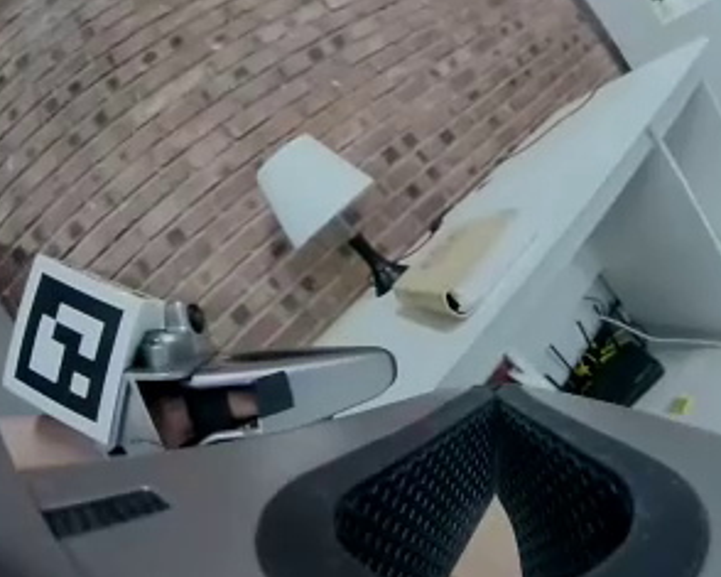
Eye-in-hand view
What distance separates point <415, 207> from the camera?
Answer: 1.006 meters
How far is point <533, 62> from where the picture was taken?
Answer: 1.043 meters
Find the depth of point <359, 121>.
Answer: 0.963 meters
What's the distance to point <638, 374> from the camera position?
Answer: 0.864 meters
At what distance from the camera does point <241, 92> appear?
Answer: 0.905 meters
distance camera point <400, 111>
Answer: 0.981 meters
